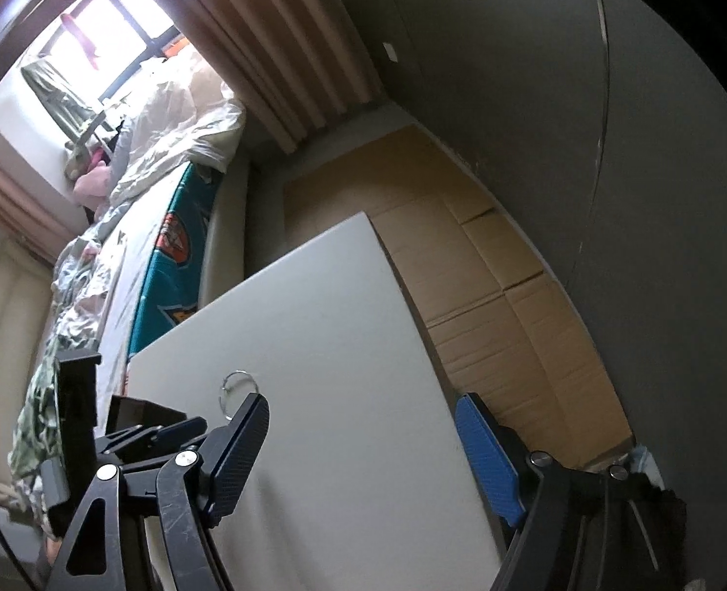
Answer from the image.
how far between the surface at (501,267) and the surface at (355,383)
(A) 615 millimetres (B) 2928 millimetres (C) 1342 millimetres
-> (A)
Not the pixel distance, the real one: how far is the surface at (485,416) from the surface at (480,137)?
(A) 837 millimetres (B) 464 millimetres (C) 1511 millimetres (D) 257 millimetres
-> (A)
Determine whether the surface at (272,176) is positioned at a distance of less than 2000 millimetres from the camera.
(A) Yes (B) No
-> (A)
How far from the camera would you say the surface at (501,267) is?
(A) 420 millimetres (B) 250 millimetres (C) 706 millimetres
-> (C)
What depth does the camera see the surface at (355,383) at?
(A) 225 millimetres (B) 460 millimetres
-> (A)
Given the surface at (218,534) and the surface at (363,536), return the one closer to the camera.
(A) the surface at (363,536) (B) the surface at (218,534)
-> (A)
